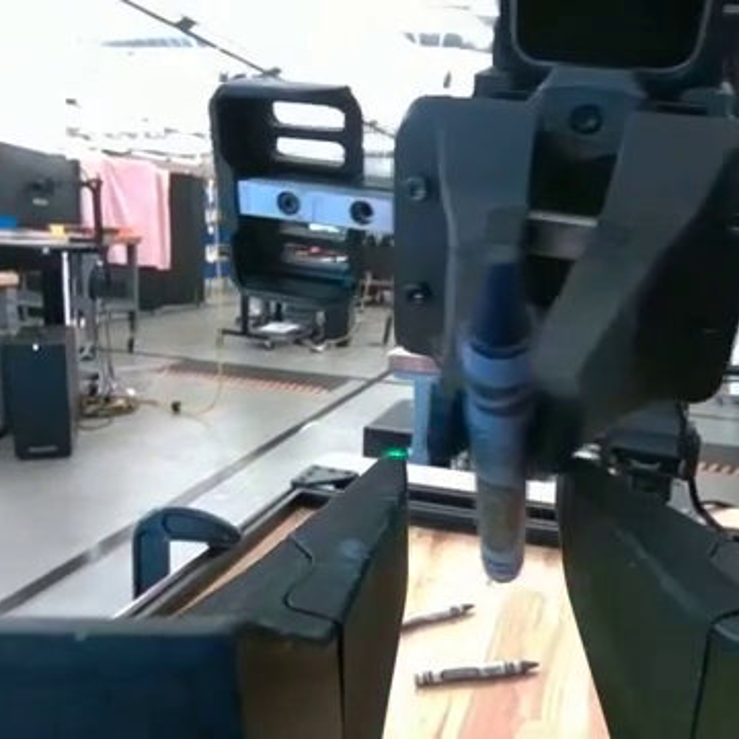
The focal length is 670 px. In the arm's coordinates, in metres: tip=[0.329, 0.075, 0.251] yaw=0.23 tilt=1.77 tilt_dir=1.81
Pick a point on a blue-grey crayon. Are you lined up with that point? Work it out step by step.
Blue-grey crayon: pixel (493, 440)
Going straight down, the gripper lands at: (489, 543)
Gap right in the image ≈ -0.002 m
Gap up in the image ≈ -0.018 m (as if seen from straight overhead; perspective puts the point's pixel above the landing spot)
Image right, in the arm's axes = (cos(yaw), sin(yaw)) = (cos(0.23), sin(0.23)) = (0.974, 0.228)
Image up, in the arm's axes = (-sin(yaw), cos(yaw)) = (-0.228, 0.974)
Move = gap right * image right + gap up * image up = -0.002 * (0.974, 0.228) + (-0.018) * (-0.228, 0.974) = (0.002, -0.018) m
Target = tip + move = (0.329, 0.075) + (0.002, -0.018) = (0.331, 0.057) m
Length of the move = sqrt(0.002^2 + (-0.018)^2) = 0.018 m
Lined up (within 0.02 m)? 0.018 < 0.02, so yes
